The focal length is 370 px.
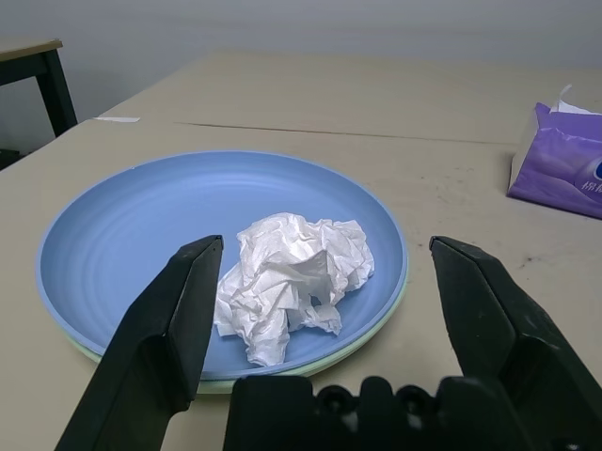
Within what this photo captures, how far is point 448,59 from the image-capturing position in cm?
99.0

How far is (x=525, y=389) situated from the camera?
0.078 m

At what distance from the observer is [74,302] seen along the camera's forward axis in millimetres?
165

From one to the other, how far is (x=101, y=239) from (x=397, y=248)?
16.6cm

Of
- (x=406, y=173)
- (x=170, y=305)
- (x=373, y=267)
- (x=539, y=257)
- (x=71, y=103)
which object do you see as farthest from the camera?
(x=71, y=103)

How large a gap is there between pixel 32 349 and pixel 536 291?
0.267 metres

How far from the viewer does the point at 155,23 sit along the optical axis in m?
1.127

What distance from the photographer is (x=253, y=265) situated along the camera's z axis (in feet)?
0.522

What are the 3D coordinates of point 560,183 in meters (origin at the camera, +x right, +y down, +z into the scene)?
(0.204, -0.034, 0.289)

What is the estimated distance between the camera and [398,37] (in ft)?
3.224

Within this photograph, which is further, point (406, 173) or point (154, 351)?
point (406, 173)

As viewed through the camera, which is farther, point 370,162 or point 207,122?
point 207,122

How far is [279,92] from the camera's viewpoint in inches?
22.93

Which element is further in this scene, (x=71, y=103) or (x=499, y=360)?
(x=71, y=103)

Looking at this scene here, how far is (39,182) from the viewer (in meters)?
0.303

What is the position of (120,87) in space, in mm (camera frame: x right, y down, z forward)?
(-639, -493, 1303)

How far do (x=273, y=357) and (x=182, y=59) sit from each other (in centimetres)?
124.1

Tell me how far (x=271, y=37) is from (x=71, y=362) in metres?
1.083

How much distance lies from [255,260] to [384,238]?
0.289ft

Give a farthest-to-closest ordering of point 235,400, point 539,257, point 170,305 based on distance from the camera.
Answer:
1. point 539,257
2. point 170,305
3. point 235,400

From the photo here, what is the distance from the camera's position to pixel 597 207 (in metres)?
0.285

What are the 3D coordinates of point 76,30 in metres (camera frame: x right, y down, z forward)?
(-0.731, -0.639, 1.195)

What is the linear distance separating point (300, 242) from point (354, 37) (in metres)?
1.006
